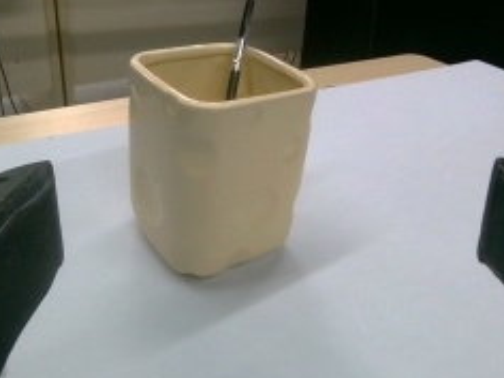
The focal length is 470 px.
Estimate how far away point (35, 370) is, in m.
0.206
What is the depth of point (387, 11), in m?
1.457
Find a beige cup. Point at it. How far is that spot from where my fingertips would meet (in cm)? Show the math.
Where the fingertips would meet: pixel (264, 180), depth ≈ 11.4 cm
Beige cup: pixel (216, 148), depth ≈ 21.2 cm
Forward = object depth - fingertip depth = 21.2 - 11.4 = 9.8 cm
Right of the fingertips ≈ -1.3 cm
Down from the fingertips ≈ -0.8 cm
Straight-line distance = √(forward² + right² + down²) = √(9.8² + (-1.3)² + (-0.8)²) = 9.9 cm
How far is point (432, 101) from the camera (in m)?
0.523
